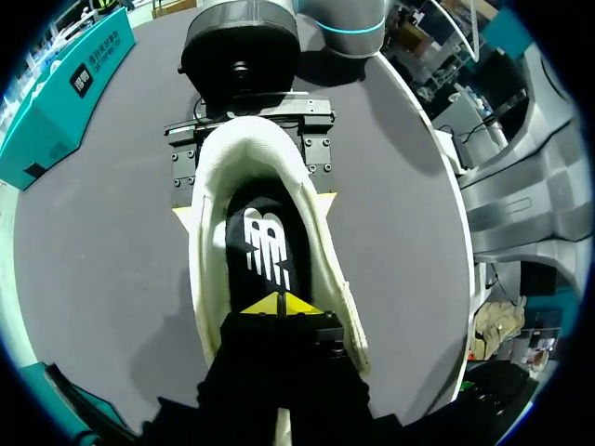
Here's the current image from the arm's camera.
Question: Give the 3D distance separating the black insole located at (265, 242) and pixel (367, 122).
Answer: Approximately 9.0 inches.

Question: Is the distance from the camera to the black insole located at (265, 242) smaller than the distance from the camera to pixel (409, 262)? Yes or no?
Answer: Yes.

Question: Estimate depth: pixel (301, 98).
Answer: Approximately 4.9 inches.

